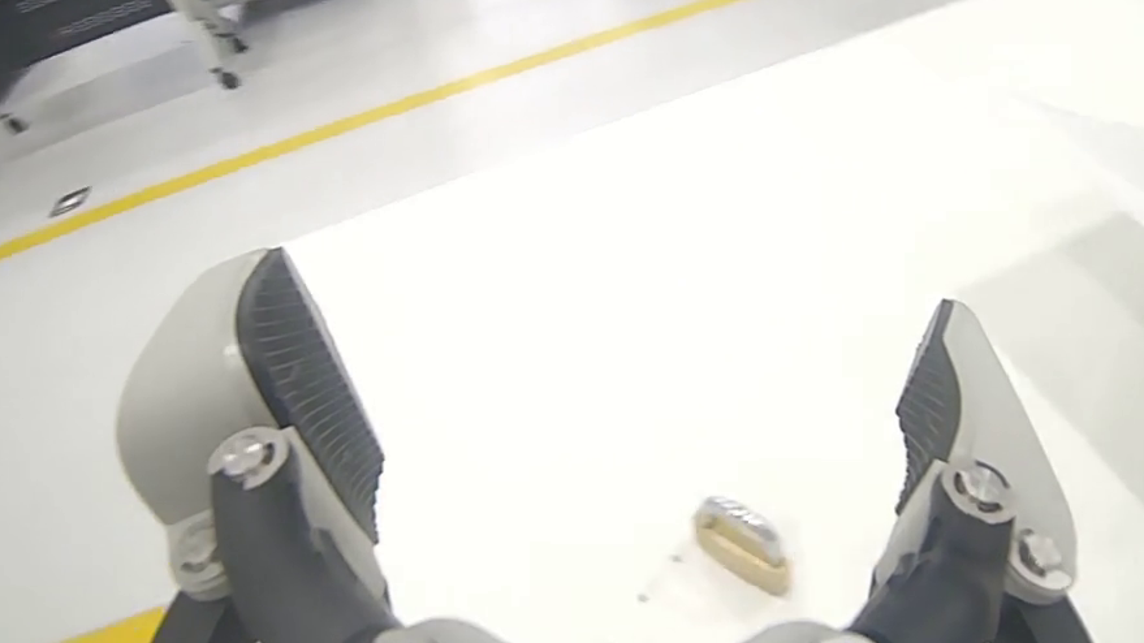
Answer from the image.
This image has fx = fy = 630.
Prompt: Determine the length of the padlock @ [746, 540].
Response: 5.1 cm

